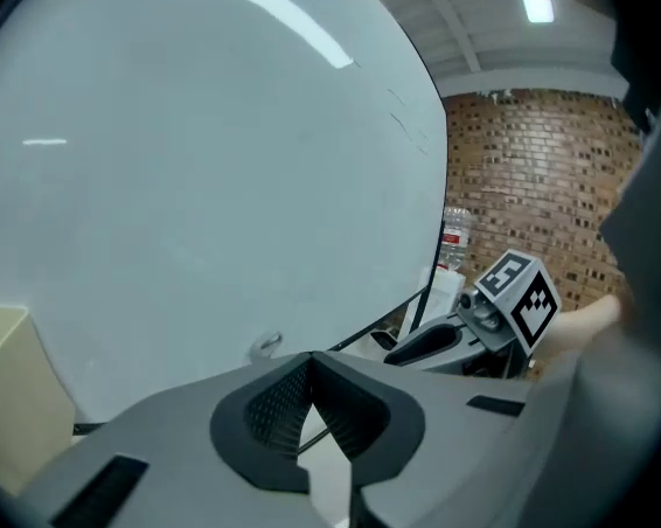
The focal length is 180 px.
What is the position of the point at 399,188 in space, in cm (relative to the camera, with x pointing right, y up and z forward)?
(14.2, 14.9, 32.9)

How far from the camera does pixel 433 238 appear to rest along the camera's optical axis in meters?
0.684

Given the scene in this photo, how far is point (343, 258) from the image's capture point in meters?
0.242

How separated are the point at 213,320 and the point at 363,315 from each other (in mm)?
277

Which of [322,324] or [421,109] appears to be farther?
[421,109]

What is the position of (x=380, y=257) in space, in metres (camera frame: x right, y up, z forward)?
(0.093, 0.012, 0.328)

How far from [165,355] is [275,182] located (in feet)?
0.585

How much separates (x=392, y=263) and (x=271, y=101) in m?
0.360

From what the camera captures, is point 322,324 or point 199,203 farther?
point 322,324

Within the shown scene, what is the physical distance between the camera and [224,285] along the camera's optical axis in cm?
13.1

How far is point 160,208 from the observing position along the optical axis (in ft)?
0.267

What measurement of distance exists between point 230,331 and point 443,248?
4.359 feet

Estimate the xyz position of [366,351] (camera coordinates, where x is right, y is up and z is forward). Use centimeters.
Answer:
(33.0, -78.1, 150.1)

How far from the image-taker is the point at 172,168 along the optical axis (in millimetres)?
80

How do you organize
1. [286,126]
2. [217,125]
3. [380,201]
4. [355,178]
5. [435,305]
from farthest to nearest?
1. [435,305]
2. [380,201]
3. [355,178]
4. [286,126]
5. [217,125]

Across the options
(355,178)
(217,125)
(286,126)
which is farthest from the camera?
(355,178)

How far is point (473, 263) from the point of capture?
1.224 meters

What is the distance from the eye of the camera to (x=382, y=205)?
0.949 feet

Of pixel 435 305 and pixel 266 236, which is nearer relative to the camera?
pixel 266 236

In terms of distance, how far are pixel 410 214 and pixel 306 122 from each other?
33.6 cm

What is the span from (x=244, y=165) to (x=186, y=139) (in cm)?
4.8

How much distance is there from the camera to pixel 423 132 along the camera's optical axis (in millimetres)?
389

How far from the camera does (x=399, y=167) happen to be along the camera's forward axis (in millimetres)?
312
